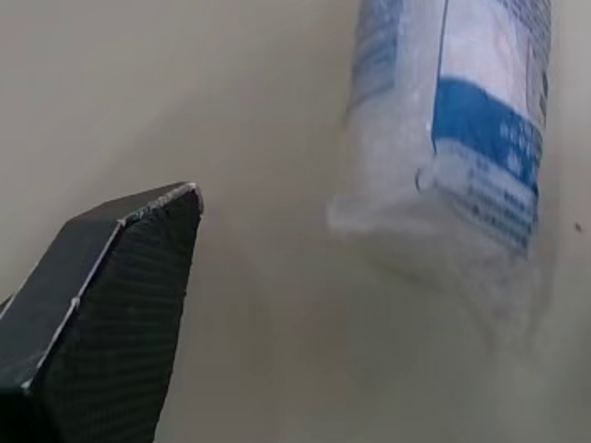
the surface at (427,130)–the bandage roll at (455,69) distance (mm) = 10
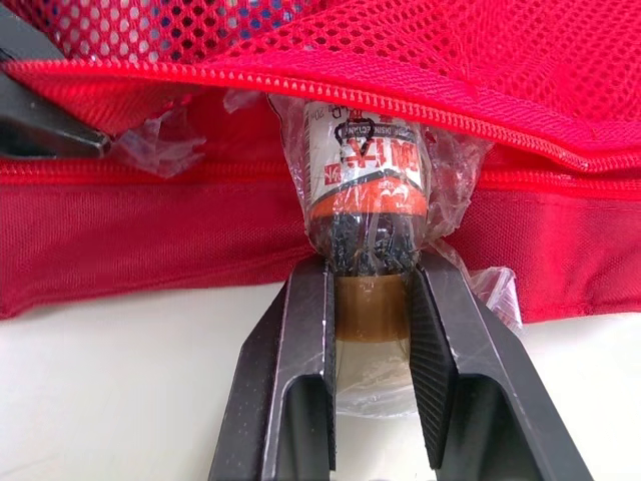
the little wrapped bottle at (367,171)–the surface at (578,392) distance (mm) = 96
